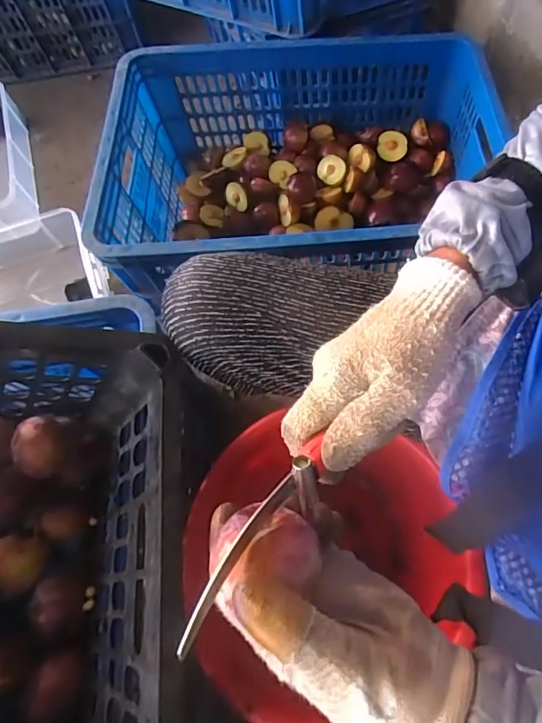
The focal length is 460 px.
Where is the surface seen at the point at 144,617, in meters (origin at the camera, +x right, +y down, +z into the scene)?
(-0.080, 0.168, 0.375)

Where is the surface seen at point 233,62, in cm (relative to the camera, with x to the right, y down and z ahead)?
(-5.4, -46.7, 64.6)

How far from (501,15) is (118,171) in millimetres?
687

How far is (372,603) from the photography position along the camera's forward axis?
251mm

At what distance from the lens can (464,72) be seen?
2.123 ft

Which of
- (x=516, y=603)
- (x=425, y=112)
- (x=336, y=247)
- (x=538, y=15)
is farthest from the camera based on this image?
(x=425, y=112)

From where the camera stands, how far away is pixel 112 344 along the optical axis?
1.282 ft

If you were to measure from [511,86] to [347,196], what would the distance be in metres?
0.367

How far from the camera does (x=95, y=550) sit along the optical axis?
53.4 centimetres

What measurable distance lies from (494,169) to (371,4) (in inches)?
23.01

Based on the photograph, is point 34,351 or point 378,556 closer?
point 34,351

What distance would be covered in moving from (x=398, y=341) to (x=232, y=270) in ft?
0.576

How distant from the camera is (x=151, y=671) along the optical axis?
1.143ft

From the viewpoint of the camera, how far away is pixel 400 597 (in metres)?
0.256

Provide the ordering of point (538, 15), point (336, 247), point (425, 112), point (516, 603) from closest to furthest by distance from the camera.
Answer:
point (516, 603) < point (336, 247) < point (538, 15) < point (425, 112)

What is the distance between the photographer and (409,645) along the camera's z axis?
0.228m

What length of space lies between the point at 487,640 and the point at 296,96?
2.470 feet

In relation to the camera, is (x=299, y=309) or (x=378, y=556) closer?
(x=299, y=309)

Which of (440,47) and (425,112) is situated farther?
(425,112)

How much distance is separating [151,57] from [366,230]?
1.460 ft

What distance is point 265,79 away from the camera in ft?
2.206

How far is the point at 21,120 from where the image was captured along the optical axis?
1.021m

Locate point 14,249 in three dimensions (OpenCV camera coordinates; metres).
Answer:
(-0.462, -0.228, 0.910)
